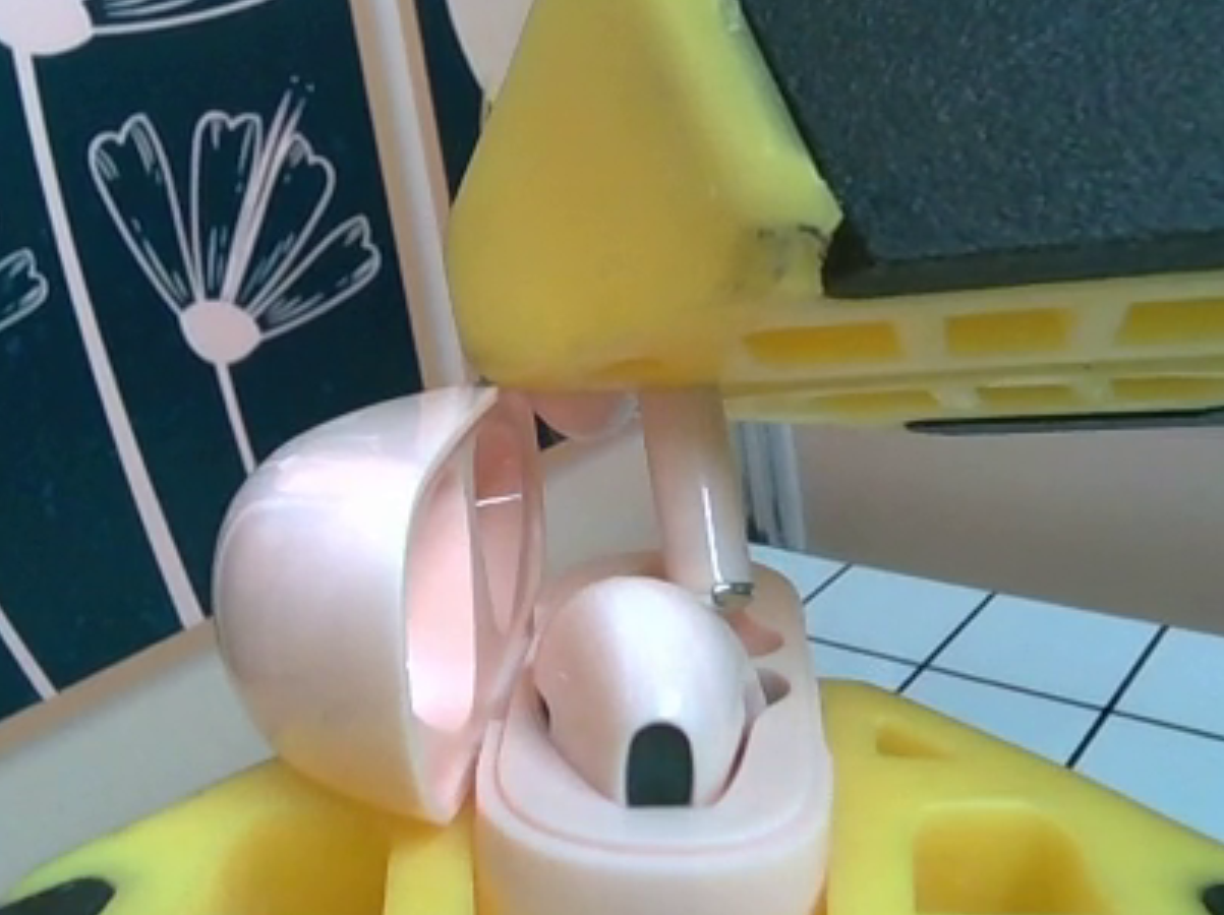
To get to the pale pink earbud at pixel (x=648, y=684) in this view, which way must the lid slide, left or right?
Right.
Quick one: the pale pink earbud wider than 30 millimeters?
No.
